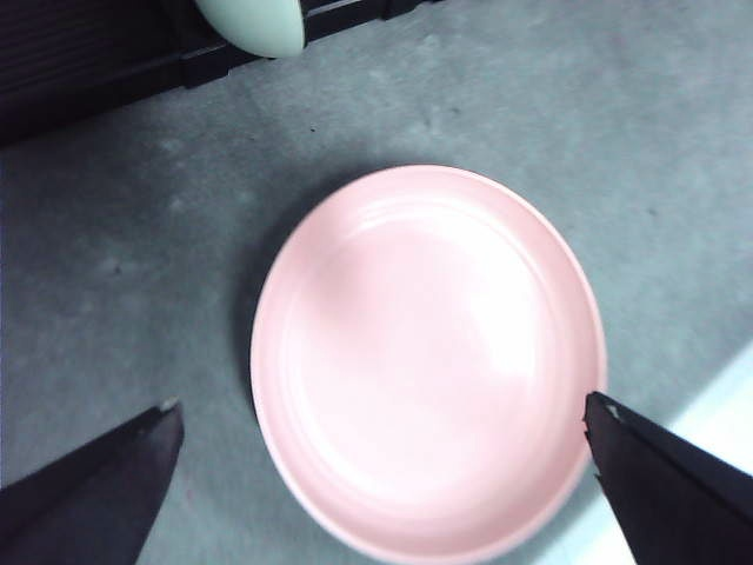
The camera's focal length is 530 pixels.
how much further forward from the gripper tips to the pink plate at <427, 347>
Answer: 6.3 in.
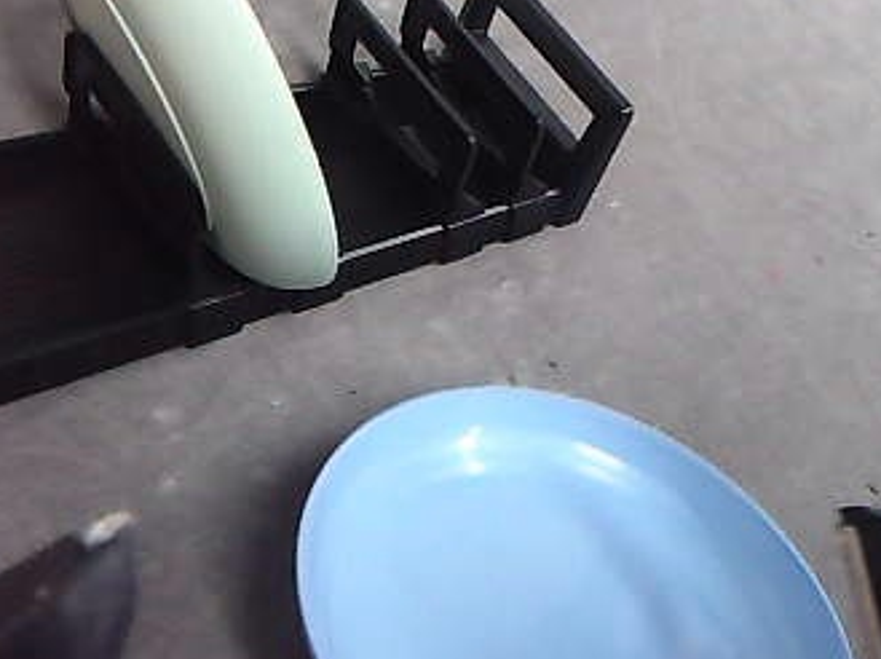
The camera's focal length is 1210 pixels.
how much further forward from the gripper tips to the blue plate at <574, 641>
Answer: 10.6 in.
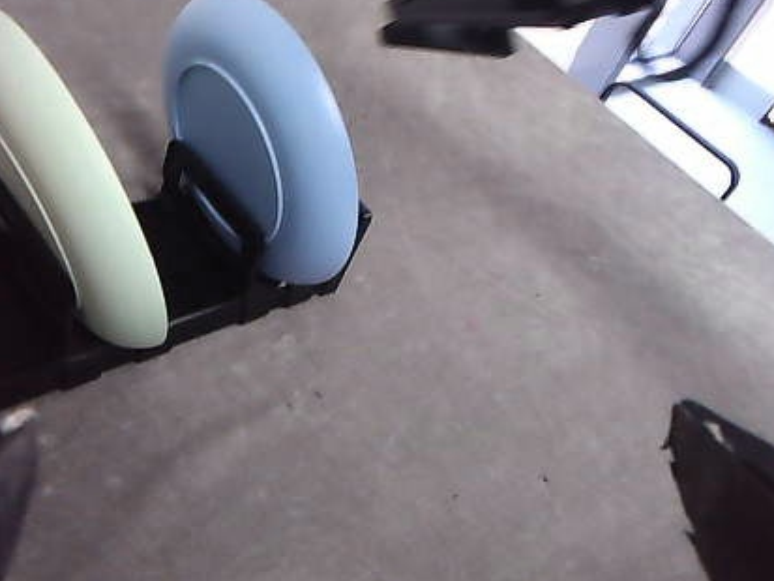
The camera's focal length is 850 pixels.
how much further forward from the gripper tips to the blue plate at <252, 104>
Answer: 14.4 in.
